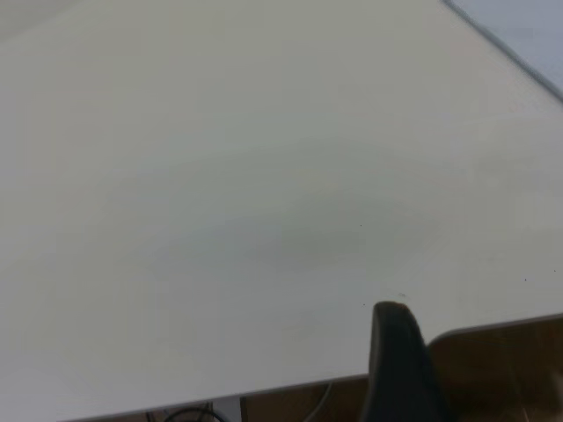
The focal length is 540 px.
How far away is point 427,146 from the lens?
52.8 centimetres

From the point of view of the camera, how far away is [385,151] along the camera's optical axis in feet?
1.74

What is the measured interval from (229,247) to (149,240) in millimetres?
76

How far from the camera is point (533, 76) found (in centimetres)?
55.1

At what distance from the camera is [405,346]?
10.2 centimetres

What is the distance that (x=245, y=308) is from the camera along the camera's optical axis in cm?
47.7

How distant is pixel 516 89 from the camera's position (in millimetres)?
547

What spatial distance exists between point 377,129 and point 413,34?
5.00 inches

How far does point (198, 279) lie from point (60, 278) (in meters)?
0.13

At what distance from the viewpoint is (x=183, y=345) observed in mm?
469

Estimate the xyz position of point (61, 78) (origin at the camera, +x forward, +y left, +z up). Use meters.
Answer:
(0.592, 0.246, 0.151)

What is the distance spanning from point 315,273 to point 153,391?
17.0cm

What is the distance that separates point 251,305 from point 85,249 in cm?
16.8

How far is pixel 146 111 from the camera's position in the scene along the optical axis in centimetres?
56.7

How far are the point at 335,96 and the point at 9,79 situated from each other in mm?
358

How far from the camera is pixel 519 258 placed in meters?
0.48

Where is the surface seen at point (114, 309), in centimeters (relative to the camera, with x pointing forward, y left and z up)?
(48.6, 15.5, -8.3)

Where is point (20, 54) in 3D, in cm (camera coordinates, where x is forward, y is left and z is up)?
(61.1, 29.9, 18.3)
